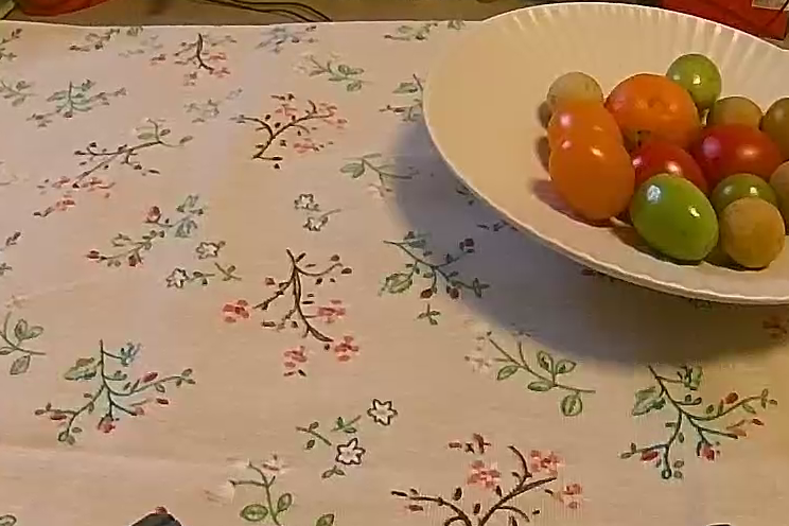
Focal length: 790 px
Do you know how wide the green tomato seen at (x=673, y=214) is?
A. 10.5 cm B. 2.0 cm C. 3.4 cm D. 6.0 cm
C.
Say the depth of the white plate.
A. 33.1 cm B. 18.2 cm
A.
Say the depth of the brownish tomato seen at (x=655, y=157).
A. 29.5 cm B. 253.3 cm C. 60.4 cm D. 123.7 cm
A.
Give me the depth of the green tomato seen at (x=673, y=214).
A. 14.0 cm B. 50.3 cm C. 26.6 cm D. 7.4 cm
C.
